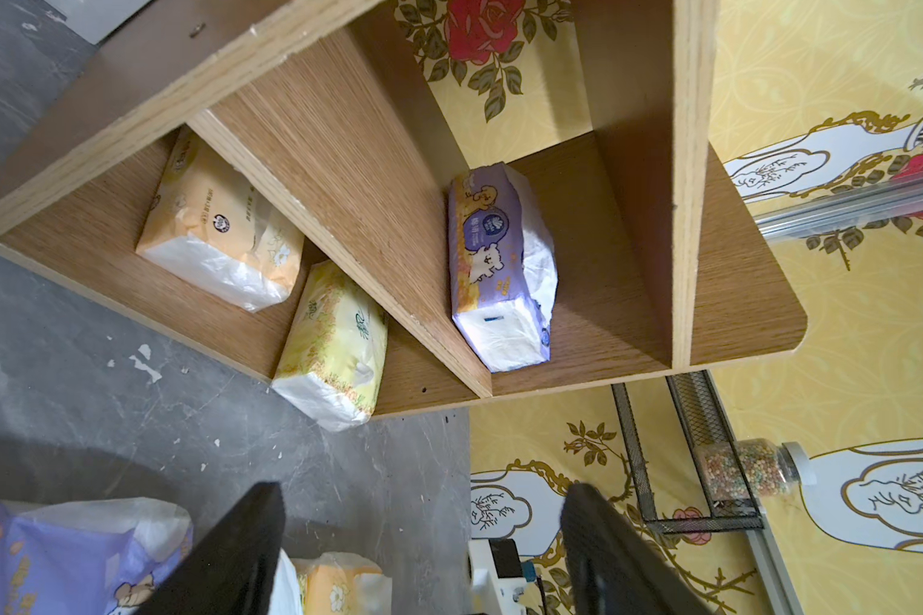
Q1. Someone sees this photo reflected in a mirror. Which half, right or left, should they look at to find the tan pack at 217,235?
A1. Right.

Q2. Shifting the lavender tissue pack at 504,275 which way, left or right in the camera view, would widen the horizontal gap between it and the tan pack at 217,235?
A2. Right.

